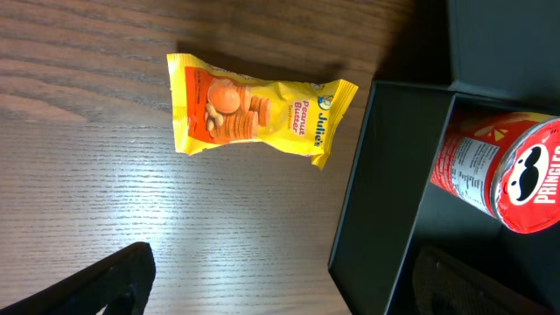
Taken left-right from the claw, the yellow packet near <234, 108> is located 29 millimeters left.
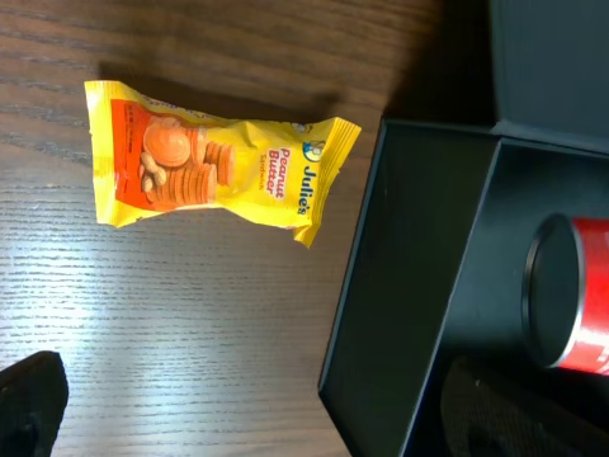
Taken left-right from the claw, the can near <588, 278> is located 145 millimeters right.
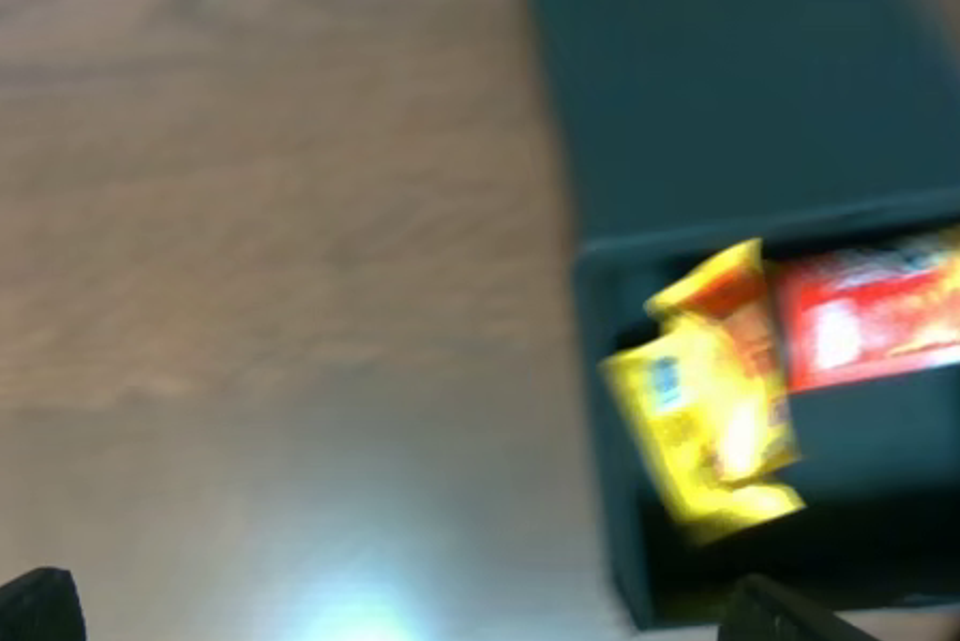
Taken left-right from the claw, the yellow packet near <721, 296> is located 160 millimeters right.
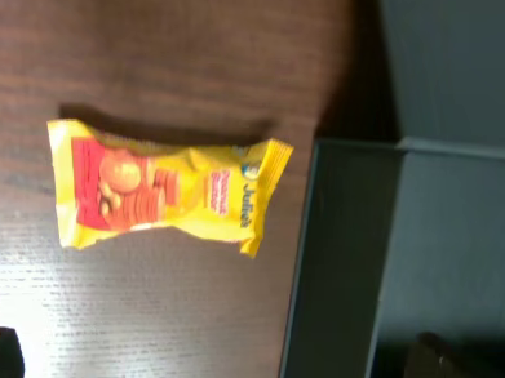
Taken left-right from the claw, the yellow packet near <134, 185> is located 36 millimeters left.
